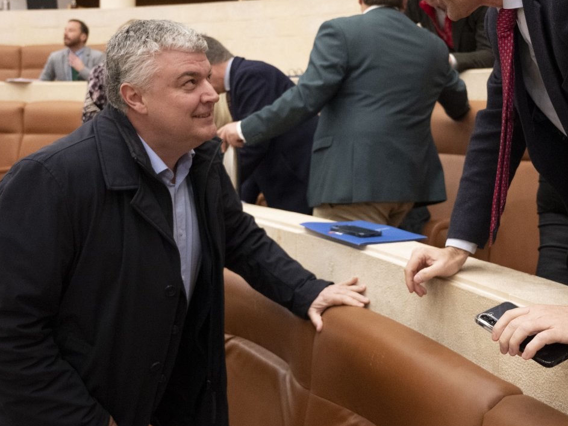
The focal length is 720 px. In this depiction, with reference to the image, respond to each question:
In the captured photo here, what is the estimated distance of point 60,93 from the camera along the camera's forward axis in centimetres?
612

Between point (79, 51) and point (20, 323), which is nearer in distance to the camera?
point (20, 323)

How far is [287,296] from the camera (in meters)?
1.60

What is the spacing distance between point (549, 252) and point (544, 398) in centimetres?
84

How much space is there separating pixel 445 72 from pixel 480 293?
1.27m

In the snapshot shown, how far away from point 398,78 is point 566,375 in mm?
1303

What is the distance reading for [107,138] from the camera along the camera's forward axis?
143 cm

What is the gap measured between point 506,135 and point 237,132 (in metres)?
1.08

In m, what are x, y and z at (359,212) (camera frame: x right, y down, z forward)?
(0.24, 0.00, 2.29)

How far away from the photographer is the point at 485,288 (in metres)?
1.24

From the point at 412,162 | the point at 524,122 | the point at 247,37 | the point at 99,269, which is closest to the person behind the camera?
the point at 524,122

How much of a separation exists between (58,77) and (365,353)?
19.6 feet

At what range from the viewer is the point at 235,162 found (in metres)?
2.82

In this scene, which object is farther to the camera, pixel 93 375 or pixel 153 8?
pixel 153 8

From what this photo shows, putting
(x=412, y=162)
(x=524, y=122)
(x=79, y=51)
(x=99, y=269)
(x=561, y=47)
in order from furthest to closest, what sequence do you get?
1. (x=79, y=51)
2. (x=412, y=162)
3. (x=99, y=269)
4. (x=524, y=122)
5. (x=561, y=47)

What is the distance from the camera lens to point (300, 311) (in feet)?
5.16

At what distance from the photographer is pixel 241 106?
2602mm

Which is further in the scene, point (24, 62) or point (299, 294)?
point (24, 62)

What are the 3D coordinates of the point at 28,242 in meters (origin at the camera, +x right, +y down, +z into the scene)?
(-0.46, 0.05, 1.32)

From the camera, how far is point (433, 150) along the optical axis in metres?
2.39

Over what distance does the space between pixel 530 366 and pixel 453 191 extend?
1840mm

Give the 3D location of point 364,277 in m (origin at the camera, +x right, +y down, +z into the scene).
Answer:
(0.18, 0.14, 1.61)

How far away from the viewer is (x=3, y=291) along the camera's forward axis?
4.35 ft
